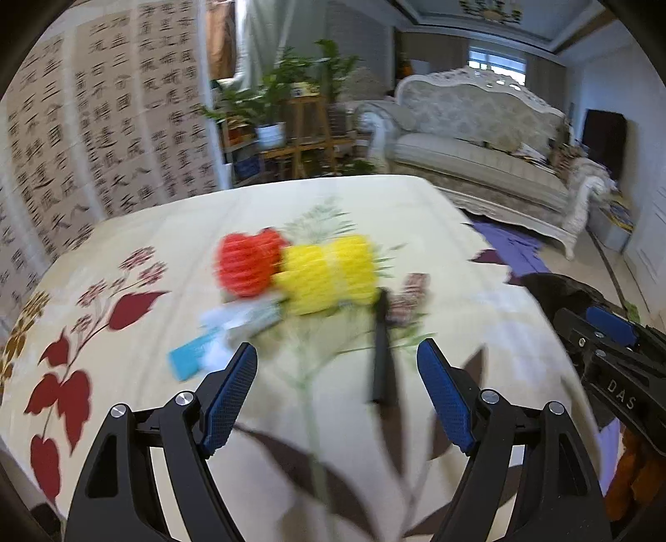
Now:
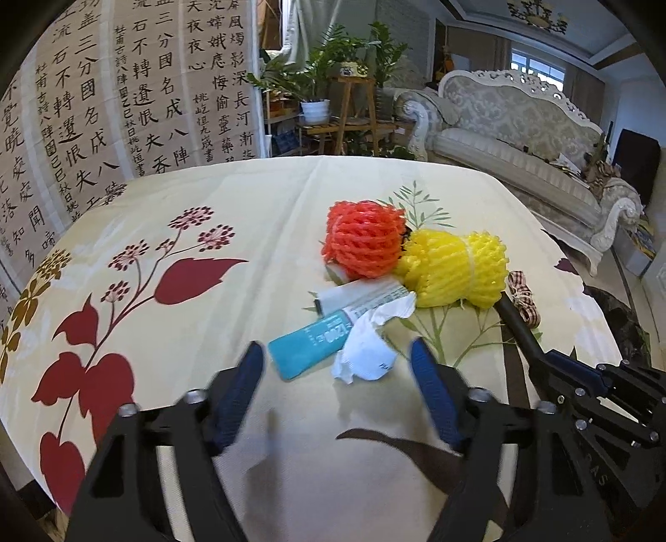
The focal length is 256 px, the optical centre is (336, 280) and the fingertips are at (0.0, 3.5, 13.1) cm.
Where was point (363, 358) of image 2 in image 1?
[217, 362]
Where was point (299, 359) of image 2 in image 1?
[187, 366]
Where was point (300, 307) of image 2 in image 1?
[196, 326]
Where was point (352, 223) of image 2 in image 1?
[225, 252]
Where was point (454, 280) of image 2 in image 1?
[319, 287]
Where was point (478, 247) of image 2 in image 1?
[340, 254]
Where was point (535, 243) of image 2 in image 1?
[450, 239]
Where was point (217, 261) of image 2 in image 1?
[148, 294]
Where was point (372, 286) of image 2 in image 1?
[251, 303]
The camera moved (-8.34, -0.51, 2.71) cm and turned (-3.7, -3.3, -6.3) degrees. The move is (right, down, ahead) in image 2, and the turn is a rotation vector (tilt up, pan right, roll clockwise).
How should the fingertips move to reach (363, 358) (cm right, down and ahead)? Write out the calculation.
Match in image 1: (217, 362)
Lens distortion: too large to triangulate
Estimated depth ~ 12.2 cm
Right of the camera = (x - centre x) * depth / focal length = (363 - 336) * 12.2 / 256 = 1.3 cm
Down from the camera = (y - centre y) * depth / focal length = (358 - 280) * 12.2 / 256 = 3.7 cm
Offset = (right, down, depth) - fingertips = (1.3, 3.7, 12.2) - (0.0, 3.5, 13.1) = (1.3, 0.2, -0.9) cm
Between the fingers? yes
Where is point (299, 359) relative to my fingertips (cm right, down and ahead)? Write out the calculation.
Match in image 1: (187, 366)
Lens distortion: too large to triangulate
Estimated depth ~ 13.8 cm
Right of the camera ~ -2.1 cm
Down from the camera ~ 4.4 cm
Offset = (right, down, depth) - fingertips = (-2.1, 4.4, 13.8) - (0.0, 3.5, 13.1) = (-2.1, 0.9, 0.7) cm
Between the fingers? maybe
